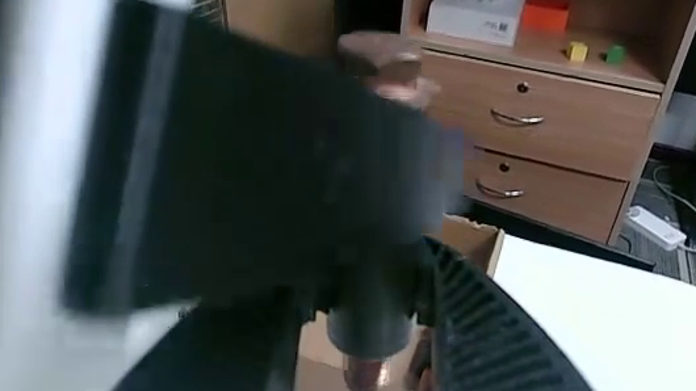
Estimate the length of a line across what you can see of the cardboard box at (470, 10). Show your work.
Actual size ≈ 15.9 cm
Opposite edges: (432, 3), (519, 19)
Size in pixels = √((519 - 432)² + (19 - 3)²) = 88 px
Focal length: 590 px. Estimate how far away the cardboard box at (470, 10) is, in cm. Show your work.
Depth = focal length · actual size / size in pixels = 590 · 15.9 / 88 = 106.6 cm
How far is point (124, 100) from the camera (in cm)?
6.2
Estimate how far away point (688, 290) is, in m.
0.420
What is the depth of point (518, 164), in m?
1.101
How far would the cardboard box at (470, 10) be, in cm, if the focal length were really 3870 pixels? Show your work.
Depth = focal length · actual size / size in pixels = 3870 · 15.9 / 88 = 699.2 cm
